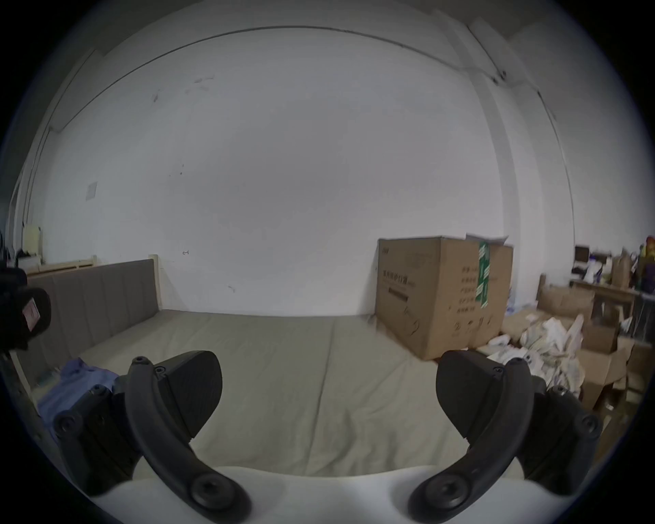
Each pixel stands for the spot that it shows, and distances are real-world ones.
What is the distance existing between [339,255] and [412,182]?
0.739 m

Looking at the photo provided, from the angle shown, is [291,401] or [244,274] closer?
[291,401]

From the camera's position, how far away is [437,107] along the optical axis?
3.783ft

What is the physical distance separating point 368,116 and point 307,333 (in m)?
1.476

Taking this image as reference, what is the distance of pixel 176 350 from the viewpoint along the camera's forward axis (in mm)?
596

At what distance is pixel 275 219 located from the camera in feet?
3.663

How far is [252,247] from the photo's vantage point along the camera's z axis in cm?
111.0

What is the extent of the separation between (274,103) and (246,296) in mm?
1334

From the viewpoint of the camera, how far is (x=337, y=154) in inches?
44.33

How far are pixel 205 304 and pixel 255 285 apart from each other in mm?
380

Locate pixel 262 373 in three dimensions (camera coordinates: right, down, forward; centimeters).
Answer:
(-22.2, 38.1, 57.5)

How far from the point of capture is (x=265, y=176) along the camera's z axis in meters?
1.081

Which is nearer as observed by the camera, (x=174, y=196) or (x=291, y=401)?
(x=291, y=401)

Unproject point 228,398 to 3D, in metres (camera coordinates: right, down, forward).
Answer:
(-0.284, 0.391, 0.419)

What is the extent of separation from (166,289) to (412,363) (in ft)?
4.936

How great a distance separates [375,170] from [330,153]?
31.6 centimetres

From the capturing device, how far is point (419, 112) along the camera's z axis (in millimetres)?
1148

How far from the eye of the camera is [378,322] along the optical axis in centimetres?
109.5

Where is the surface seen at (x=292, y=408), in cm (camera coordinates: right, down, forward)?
(-9.5, 39.7, 42.5)

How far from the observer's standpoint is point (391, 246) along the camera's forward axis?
1038 mm

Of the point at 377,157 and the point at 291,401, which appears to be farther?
the point at 377,157
